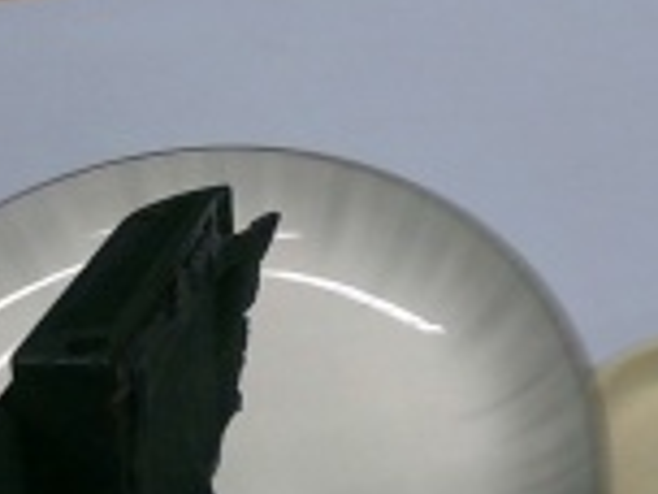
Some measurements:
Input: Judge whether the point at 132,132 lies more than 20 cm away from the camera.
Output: yes
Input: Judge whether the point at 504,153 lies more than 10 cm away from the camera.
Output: yes
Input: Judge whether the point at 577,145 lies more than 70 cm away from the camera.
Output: no
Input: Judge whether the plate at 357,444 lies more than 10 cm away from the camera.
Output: yes
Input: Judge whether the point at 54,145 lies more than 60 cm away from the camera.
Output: no
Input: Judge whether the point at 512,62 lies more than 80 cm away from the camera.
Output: no
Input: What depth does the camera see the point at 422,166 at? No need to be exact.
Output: around 31 cm
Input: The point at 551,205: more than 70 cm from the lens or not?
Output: no
